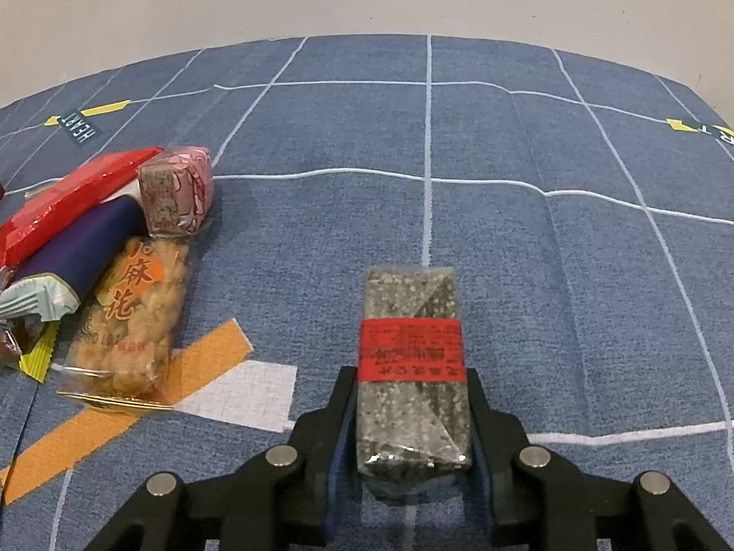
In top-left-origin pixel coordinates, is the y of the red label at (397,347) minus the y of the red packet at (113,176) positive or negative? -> positive
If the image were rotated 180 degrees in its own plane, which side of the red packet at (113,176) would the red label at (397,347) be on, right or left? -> left
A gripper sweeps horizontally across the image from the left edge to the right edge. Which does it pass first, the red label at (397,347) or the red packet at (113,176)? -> the red packet
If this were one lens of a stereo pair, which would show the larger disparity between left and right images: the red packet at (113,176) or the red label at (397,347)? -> the red label
